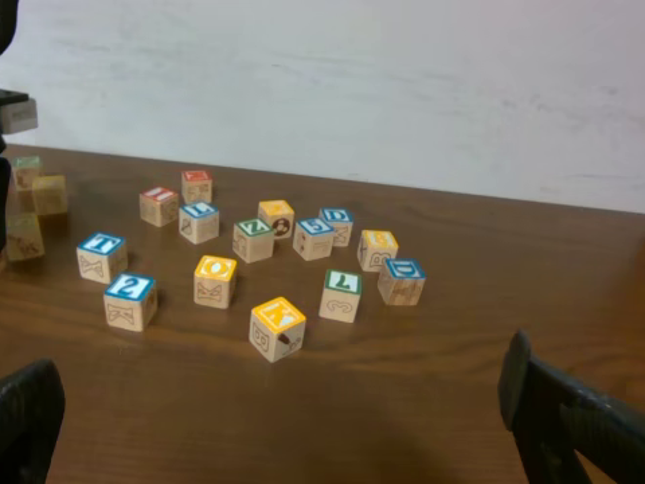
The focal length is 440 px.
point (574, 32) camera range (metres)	0.549
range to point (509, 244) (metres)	0.532
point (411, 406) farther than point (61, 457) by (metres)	0.073
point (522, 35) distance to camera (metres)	0.547
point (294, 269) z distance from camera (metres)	0.420
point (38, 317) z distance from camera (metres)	0.312
